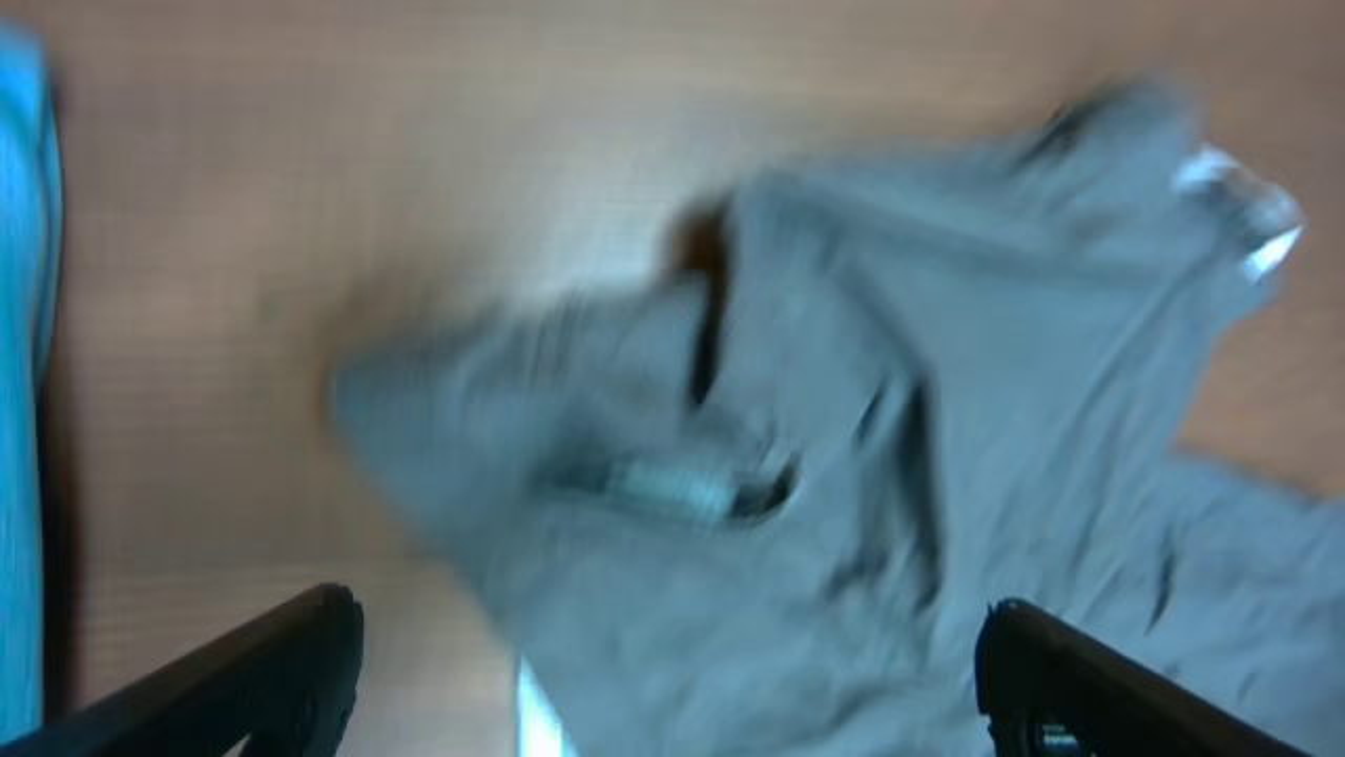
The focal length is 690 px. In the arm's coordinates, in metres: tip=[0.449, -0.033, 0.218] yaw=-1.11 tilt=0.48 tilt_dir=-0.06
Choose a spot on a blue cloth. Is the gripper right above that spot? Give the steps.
Blue cloth: pixel (22, 266)
Spot straight below the gripper: (550, 434)
Gap right in the image ~ -0.184 m
Gap up in the image ~ 0.065 m
Image right, in the arm's axes = (cos(yaw), sin(yaw)) = (cos(-1.11), sin(-1.11)) = (0.445, -0.896)
Image up, in the arm's axes = (-sin(yaw), cos(yaw)) = (0.896, 0.445)
Move = gap right * image right + gap up * image up = -0.184 * (0.445, -0.896) + 0.065 * (0.896, 0.445) = (-0.024, 0.194) m
Goal = tip + move = (0.449, -0.033) + (-0.024, 0.194) = (0.425, 0.161) m
Distance to move = sqrt((-0.024)**2 + 0.194**2) = 0.195 m
Lined up (within 0.02 m)? 0.195 >= 0.02, so no
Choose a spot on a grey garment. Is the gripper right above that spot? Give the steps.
Grey garment: pixel (988, 293)
Spot straight below the gripper: (550, 434)
Gap right in the image ~ 0.224 m
Gap up in the image ~ 0.070 m
Image right, in the arm's axes = (cos(yaw), sin(yaw)) = (cos(-1.11), sin(-1.11)) = (0.445, -0.896)
Image up, in the arm's axes = (-sin(yaw), cos(yaw)) = (0.896, 0.445)
Move = gap right * image right + gap up * image up = 0.224 * (0.445, -0.896) + 0.070 * (0.896, 0.445) = (0.162, -0.170) m
Goal = tip + move = (0.449, -0.033) + (0.162, -0.170) = (0.611, -0.203) m
Distance to move = sqrt(0.162**2 + (-0.170)**2) = 0.235 m
Lined up (within 0.02 m)? 0.235 >= 0.02, so no
